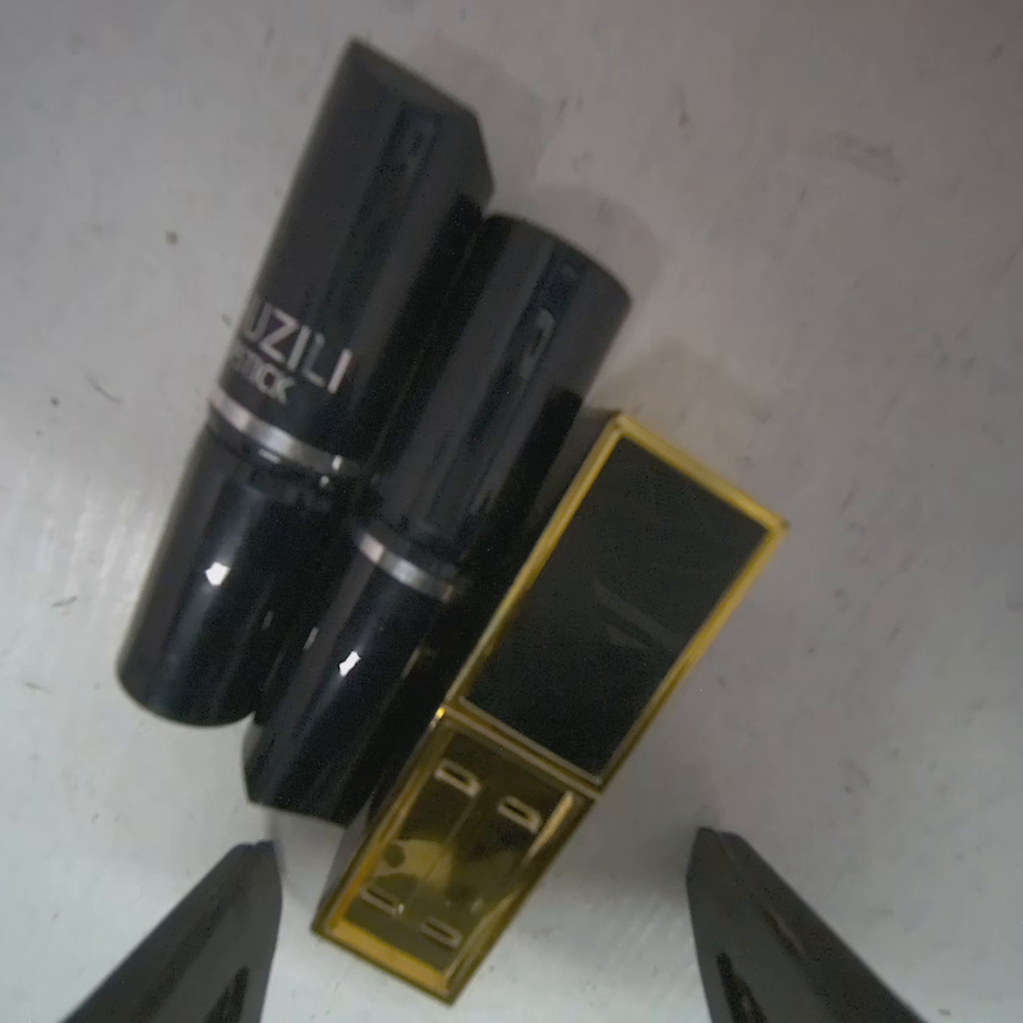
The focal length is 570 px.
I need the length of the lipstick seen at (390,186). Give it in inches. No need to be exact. About 3 in
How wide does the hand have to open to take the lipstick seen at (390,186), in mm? About 20 mm
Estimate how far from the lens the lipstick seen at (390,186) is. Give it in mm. About 64 mm
